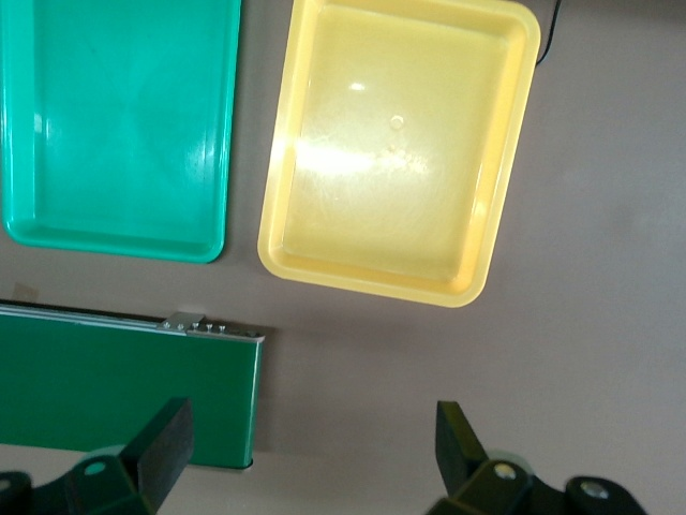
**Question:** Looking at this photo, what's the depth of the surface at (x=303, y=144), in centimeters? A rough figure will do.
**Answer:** 48 centimeters

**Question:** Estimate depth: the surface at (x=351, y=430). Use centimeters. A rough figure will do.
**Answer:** 53 centimeters

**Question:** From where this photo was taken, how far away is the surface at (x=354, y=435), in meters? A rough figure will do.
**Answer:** 0.54 meters

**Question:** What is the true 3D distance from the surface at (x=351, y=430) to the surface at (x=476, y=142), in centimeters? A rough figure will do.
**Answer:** 39 centimeters

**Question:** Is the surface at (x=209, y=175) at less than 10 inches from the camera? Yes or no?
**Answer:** no

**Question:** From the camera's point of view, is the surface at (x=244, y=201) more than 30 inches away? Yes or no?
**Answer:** no

